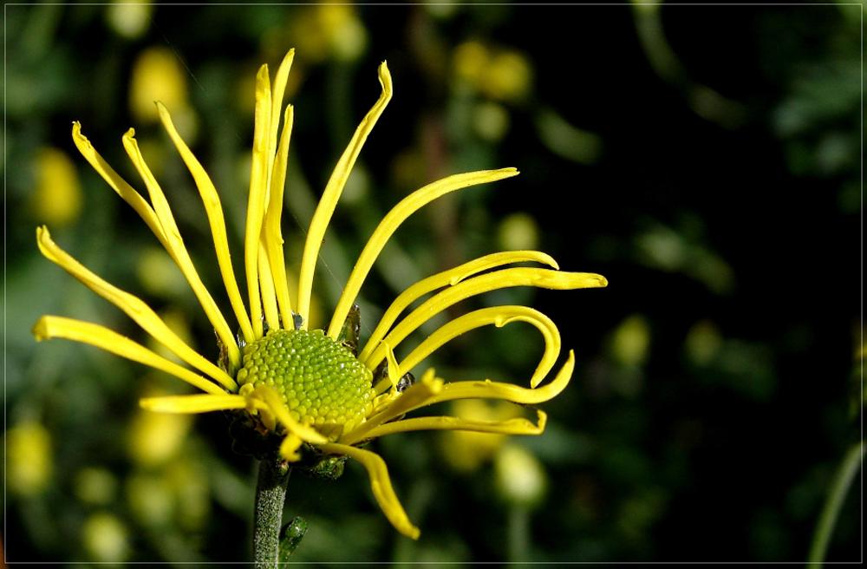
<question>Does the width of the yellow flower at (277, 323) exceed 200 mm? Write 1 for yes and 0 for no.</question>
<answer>0</answer>
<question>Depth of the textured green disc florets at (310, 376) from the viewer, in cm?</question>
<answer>19.9 cm</answer>
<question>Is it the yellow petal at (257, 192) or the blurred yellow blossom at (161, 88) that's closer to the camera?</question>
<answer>The yellow petal</answer>
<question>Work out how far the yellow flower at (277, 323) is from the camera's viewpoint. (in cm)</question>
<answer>21.0 cm</answer>
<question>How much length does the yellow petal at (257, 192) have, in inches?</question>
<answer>1.4 in</answer>
